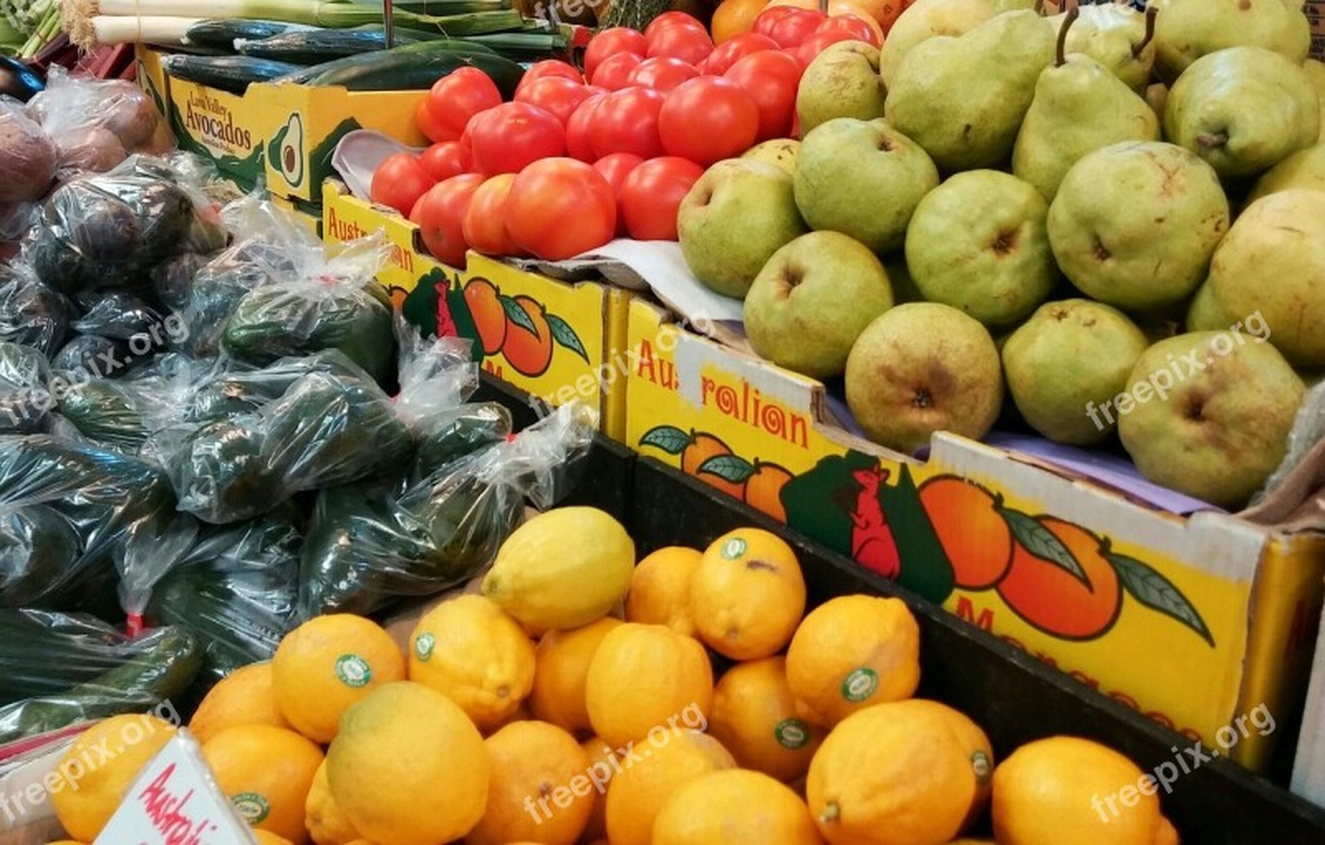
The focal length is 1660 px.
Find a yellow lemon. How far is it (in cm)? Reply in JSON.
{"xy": [562, 569], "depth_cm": 89.4}
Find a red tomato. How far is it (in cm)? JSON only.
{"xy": [560, 207], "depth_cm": 111.5}
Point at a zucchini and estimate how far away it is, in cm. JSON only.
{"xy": [318, 45], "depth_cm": 178.2}
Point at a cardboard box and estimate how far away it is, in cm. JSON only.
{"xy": [502, 313], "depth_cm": 119.3}
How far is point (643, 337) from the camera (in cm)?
106.0
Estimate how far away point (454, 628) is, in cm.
89.3
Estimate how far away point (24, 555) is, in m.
1.02
